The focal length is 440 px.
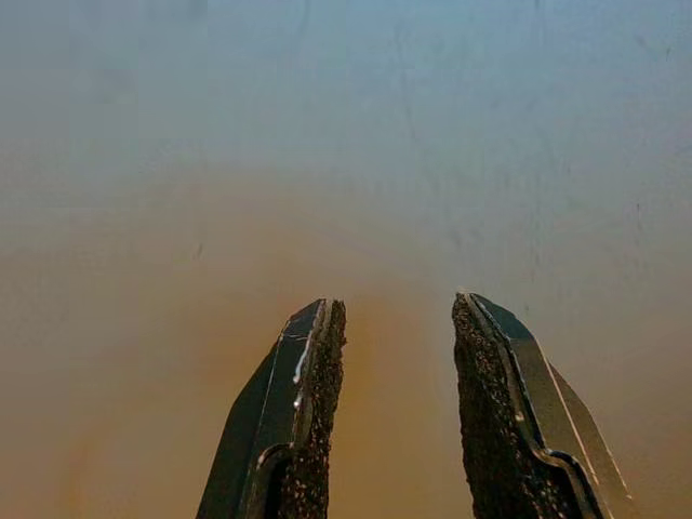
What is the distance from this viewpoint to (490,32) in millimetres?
148

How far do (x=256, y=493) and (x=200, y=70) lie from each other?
0.125 metres

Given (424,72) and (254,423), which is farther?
(424,72)

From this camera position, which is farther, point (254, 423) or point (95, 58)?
point (95, 58)

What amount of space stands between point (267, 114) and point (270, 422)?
106mm

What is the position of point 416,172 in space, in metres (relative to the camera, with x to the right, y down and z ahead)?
(0.023, -0.029, 0.151)

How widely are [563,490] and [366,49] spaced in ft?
0.436

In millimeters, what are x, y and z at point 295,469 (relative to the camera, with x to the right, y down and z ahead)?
(-8, 33, 68)

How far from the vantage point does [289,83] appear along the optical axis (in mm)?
144

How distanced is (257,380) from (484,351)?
0.147ft

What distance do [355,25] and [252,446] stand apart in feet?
0.418

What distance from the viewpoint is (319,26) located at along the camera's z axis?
139 mm

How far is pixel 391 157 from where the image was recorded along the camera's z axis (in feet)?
0.489

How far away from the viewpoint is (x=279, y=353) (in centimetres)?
8.7

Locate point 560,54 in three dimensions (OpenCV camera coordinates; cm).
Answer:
(7.5, -7.2, 15.5)

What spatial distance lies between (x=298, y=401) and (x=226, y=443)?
0.013m

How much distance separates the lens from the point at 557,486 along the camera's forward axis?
0.062 metres

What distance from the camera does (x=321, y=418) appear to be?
8.5 centimetres

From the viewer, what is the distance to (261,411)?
74 mm

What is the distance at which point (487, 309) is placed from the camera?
0.319 ft

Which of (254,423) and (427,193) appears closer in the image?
(254,423)
